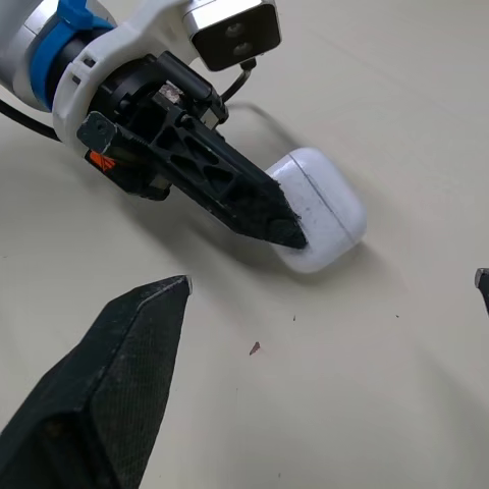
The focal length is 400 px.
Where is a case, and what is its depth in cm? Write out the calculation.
Pixel: (320, 210)
Edge pixels: (274, 164), (339, 256)
Apparent size = √((339 − 274)² + (256 − 164)²) = 113 px
True size ≈ 5.4 cm
Depth = focal length × true size ÷ apparent size = 400 × 5.4 ÷ 113 = 19.1 cm
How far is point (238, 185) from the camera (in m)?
0.168
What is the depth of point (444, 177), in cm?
27.4
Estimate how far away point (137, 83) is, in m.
0.169
